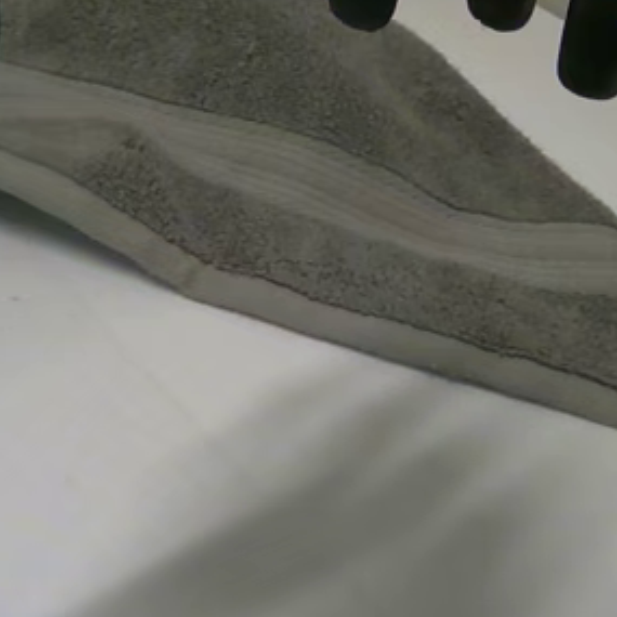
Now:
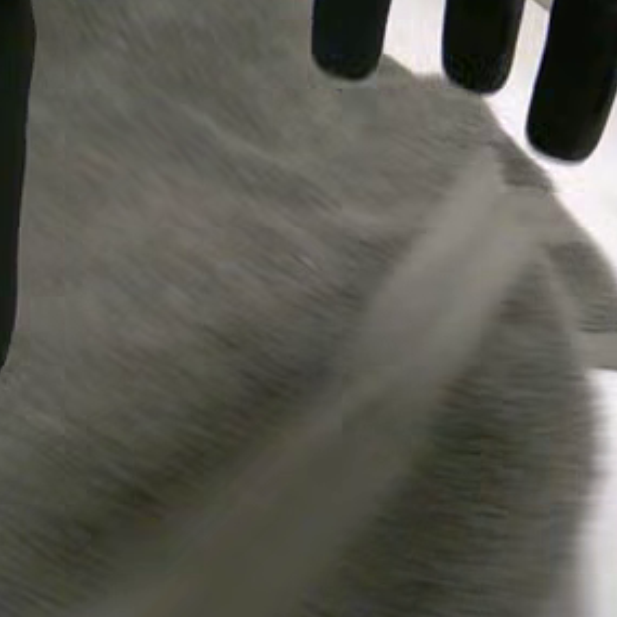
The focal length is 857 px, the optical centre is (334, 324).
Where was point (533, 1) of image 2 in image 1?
hidden
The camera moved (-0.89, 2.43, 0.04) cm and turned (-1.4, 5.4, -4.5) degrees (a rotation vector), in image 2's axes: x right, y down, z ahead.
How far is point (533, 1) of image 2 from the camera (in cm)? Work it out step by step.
In image 1: hidden, so can't triangulate
Depth by eye ≈ 70.4 cm
